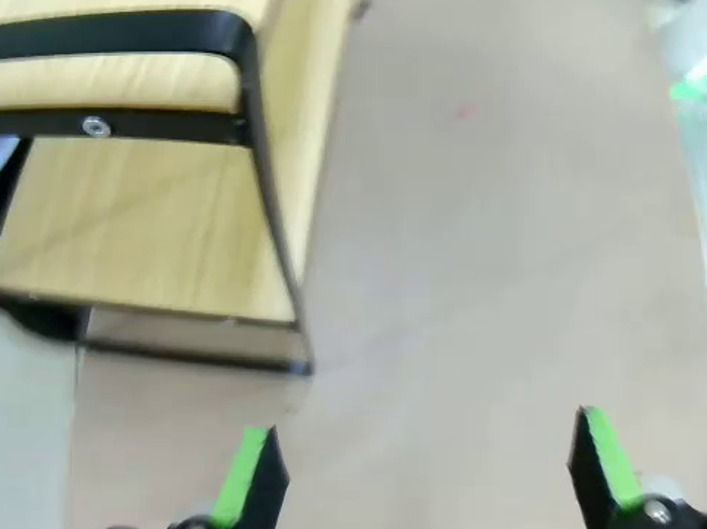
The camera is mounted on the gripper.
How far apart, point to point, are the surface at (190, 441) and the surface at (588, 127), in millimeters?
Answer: 501 mm
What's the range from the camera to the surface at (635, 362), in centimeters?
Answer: 44 cm
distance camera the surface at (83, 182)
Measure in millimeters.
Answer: 300 mm
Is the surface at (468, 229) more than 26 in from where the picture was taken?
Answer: no
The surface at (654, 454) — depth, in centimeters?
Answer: 41 cm
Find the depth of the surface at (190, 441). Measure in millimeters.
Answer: 400 mm
